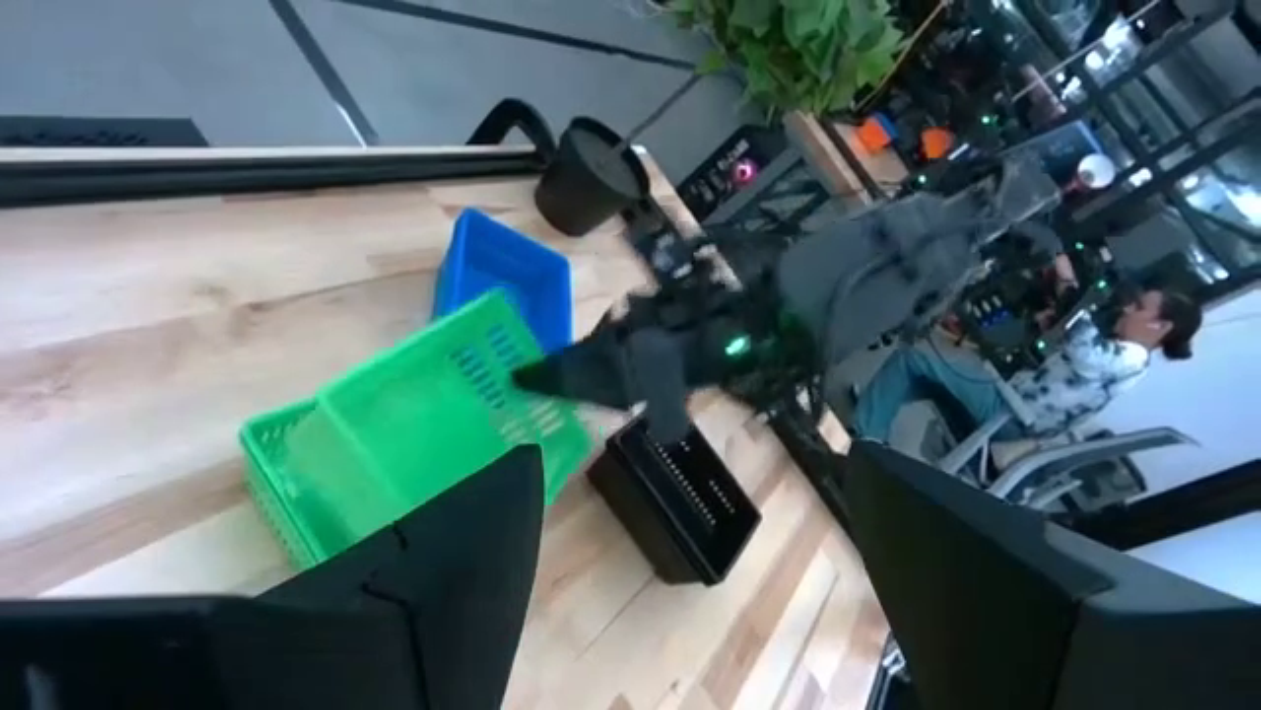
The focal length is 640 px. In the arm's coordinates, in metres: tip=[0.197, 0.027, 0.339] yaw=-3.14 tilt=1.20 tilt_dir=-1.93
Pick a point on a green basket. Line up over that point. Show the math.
Green basket: at (422, 415)
Going straight down, the gripper lands: below the image
Gap right in the image ≈ 0.043 m
Gap up in the image ≈ 0.174 m
Image right, in the arm's axes = (cos(yaw), sin(yaw)) = (cos(-3.14), sin(-3.14)) = (-1.000, -0.002)
Image up, in the arm's axes = (-sin(yaw), cos(yaw)) = (0.002, -1.000)
Move = gap right × image right + gap up × image up = 0.043 × (-1.000, -0.002) + 0.174 × (0.002, -1.000) = (-0.043, -0.174) m
Goal = tip + move = (0.197, 0.027) + (-0.043, -0.174) = (0.154, -0.147) m
Length of the move = √((-0.043)² + (-0.174)²) = 0.179 m
Lined up already (within 0.02 m)? 0.179 ≥ 0.02, so no
